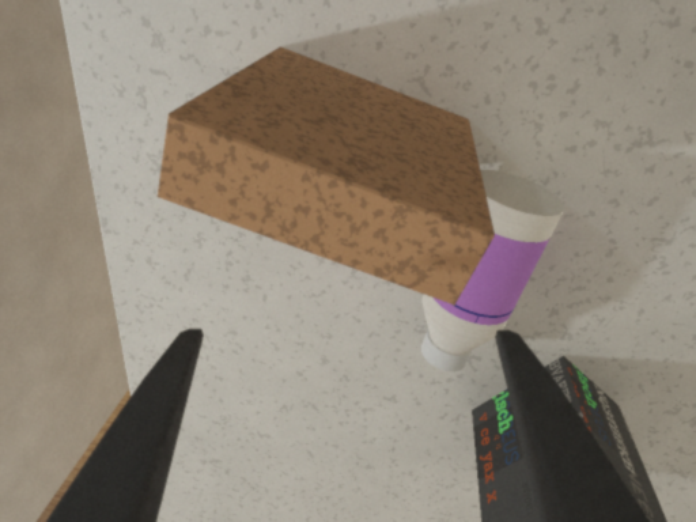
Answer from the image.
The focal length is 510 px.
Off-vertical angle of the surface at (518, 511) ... 0 deg
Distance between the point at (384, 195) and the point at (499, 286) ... 13.1 centimeters
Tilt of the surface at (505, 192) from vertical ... 0 deg
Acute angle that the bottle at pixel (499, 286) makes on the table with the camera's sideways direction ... 77 deg
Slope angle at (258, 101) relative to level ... 90 deg
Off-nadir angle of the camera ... 32 deg
